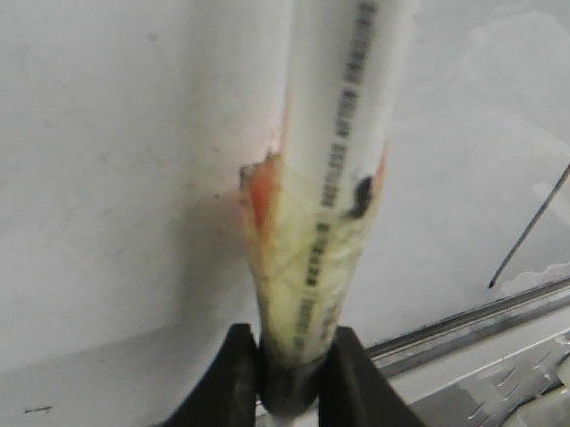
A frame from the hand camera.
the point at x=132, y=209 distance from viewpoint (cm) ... 9.4
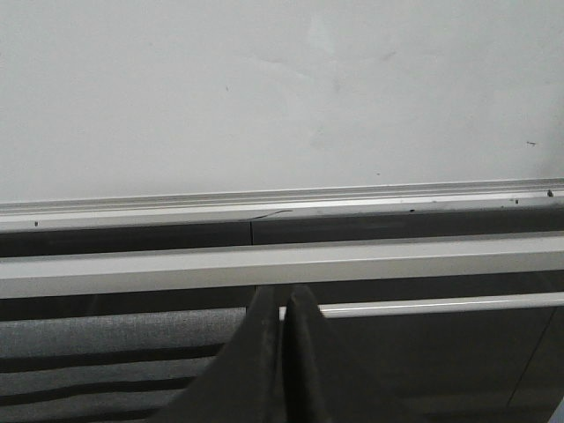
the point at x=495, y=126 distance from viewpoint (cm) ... 23.9
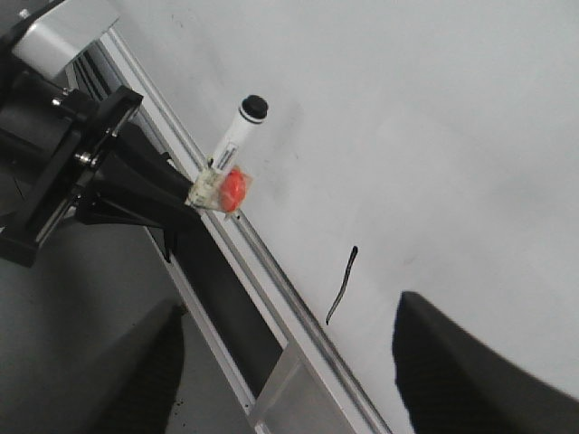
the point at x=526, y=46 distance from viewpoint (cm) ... 15.7
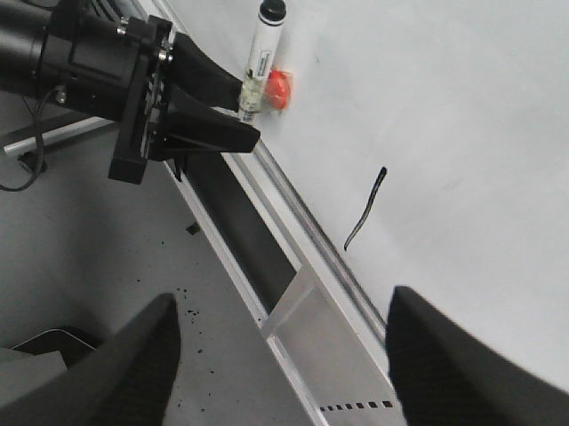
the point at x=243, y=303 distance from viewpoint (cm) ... 117.2
